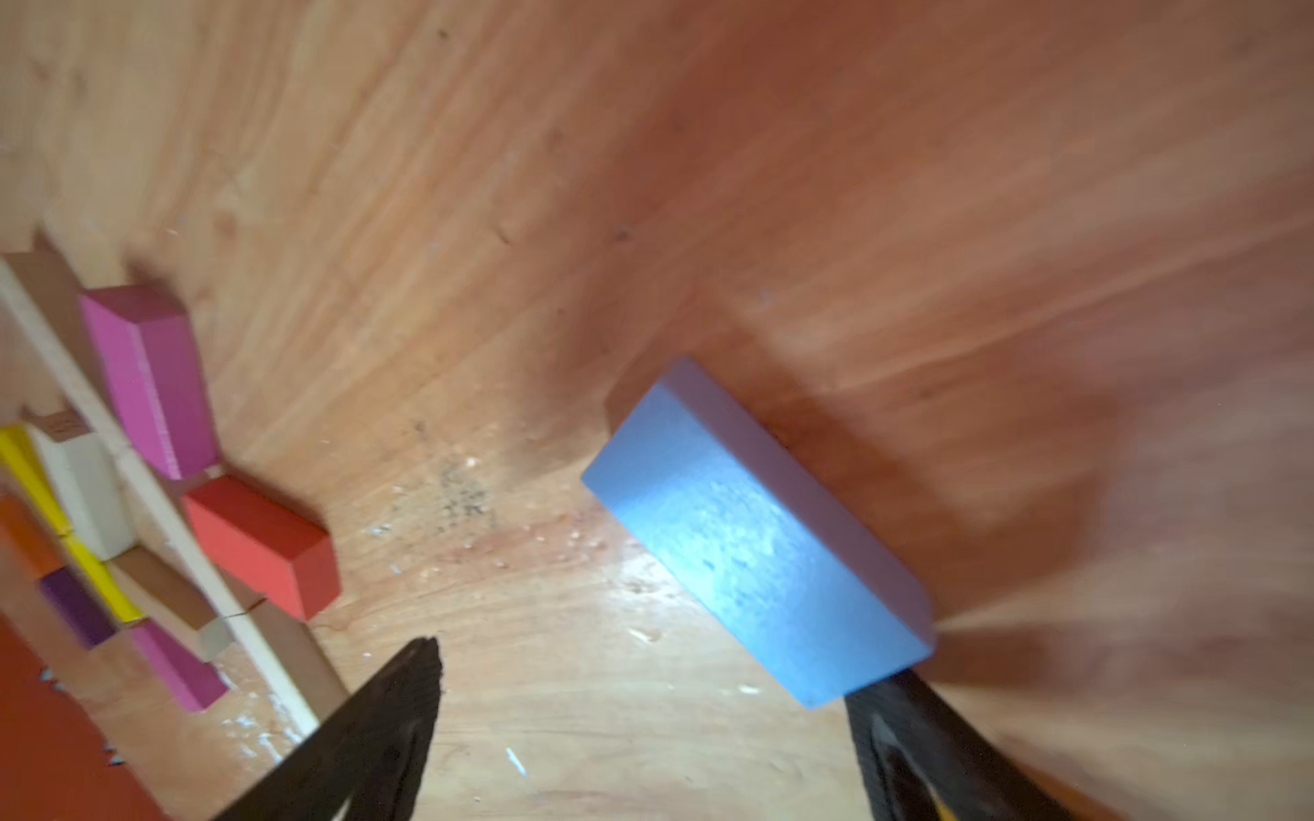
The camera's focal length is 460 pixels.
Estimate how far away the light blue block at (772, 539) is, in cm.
8.2
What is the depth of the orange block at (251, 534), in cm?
17.0
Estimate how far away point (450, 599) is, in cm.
15.2
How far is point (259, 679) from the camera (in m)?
0.265
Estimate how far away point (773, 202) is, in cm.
7.4
